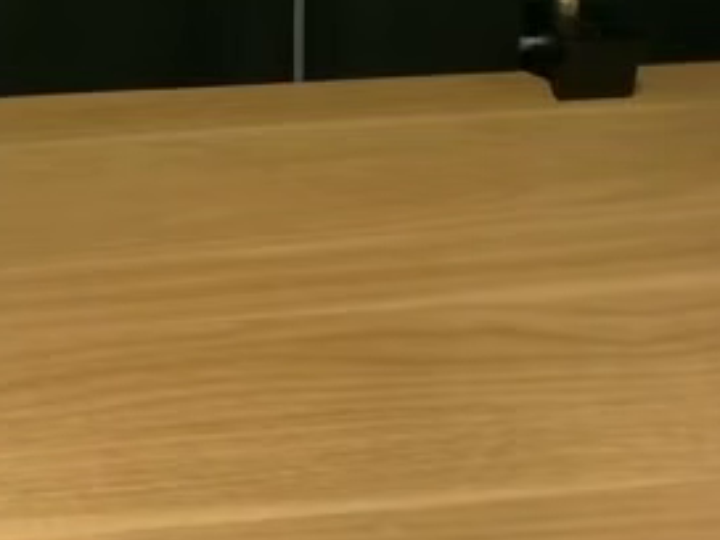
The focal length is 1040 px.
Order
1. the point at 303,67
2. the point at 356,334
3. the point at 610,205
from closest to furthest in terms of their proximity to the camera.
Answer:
the point at 356,334
the point at 610,205
the point at 303,67

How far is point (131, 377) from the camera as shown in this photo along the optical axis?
0.362m

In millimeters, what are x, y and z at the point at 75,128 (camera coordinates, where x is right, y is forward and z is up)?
(-153, 541, 76)

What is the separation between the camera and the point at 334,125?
560 millimetres

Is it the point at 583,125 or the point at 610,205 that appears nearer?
the point at 610,205

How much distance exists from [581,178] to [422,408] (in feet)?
0.664

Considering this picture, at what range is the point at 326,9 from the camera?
0.693 metres

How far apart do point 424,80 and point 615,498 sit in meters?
0.347

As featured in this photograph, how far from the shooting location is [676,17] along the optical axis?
0.763 metres

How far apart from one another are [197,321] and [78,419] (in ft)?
0.232

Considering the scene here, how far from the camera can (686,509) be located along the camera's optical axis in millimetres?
327

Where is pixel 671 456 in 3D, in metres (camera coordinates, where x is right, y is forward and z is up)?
(0.097, 0.348, -0.059)

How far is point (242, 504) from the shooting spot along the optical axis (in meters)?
0.313

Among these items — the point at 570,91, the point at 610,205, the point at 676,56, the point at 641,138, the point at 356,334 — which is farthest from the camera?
the point at 676,56

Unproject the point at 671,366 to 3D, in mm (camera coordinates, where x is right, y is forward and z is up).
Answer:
(108, 390, -34)

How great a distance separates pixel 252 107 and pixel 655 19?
0.331m

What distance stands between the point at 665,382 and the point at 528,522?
0.094m

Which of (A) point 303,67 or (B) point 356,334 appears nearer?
(B) point 356,334

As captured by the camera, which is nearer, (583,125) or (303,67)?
(583,125)

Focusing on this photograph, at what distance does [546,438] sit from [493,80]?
0.322 m

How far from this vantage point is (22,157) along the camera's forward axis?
50.9 centimetres

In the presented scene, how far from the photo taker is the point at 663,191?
0.512 meters

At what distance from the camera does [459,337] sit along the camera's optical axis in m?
0.398
